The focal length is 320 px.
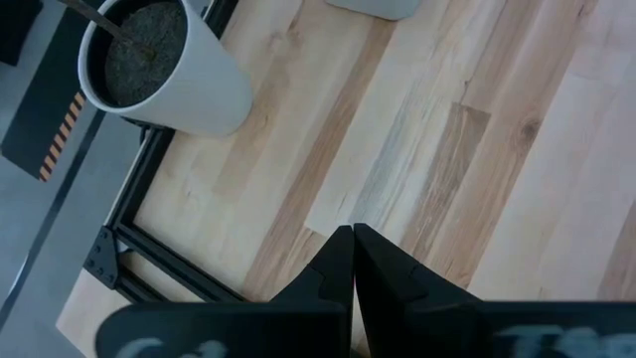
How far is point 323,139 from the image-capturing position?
0.37 m

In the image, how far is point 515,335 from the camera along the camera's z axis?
36mm

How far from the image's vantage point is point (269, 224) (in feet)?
1.22

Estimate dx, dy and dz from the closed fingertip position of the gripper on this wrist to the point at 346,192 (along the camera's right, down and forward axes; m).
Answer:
(0.017, -0.008, 0.240)

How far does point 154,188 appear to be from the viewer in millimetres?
432

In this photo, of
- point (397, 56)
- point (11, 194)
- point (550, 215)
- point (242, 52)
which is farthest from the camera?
point (11, 194)

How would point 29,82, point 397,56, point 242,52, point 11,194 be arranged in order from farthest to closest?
point 29,82, point 11,194, point 242,52, point 397,56

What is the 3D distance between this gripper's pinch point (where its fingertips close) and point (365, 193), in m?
0.24

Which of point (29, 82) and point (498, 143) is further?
point (29, 82)

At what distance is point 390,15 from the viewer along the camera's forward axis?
1.166ft

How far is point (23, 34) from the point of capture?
7.035 feet

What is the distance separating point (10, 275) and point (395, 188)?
2417mm

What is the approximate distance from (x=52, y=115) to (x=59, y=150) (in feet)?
0.82

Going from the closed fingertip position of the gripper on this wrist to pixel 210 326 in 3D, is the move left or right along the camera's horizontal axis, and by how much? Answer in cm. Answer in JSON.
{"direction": "left", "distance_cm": 2.2}

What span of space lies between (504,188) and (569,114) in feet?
0.29

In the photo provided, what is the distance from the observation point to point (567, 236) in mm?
280

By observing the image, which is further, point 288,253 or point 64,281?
point 64,281

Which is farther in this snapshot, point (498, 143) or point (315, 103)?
point (315, 103)

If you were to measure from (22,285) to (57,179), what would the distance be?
61.2 cm

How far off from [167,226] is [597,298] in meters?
0.46

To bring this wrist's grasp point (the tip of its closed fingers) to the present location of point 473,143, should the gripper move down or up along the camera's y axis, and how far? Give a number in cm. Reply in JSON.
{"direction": "up", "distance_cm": 5.7}

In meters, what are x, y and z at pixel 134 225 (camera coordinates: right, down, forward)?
(-0.249, 0.057, 0.428)

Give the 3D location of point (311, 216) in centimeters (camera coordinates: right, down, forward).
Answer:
(-1.0, 3.7, 35.7)

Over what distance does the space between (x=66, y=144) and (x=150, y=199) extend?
74.89 inches

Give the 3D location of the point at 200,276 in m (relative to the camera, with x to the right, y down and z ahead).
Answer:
(-0.141, 0.110, 0.374)

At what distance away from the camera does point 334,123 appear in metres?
0.37

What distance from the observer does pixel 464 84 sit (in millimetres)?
329
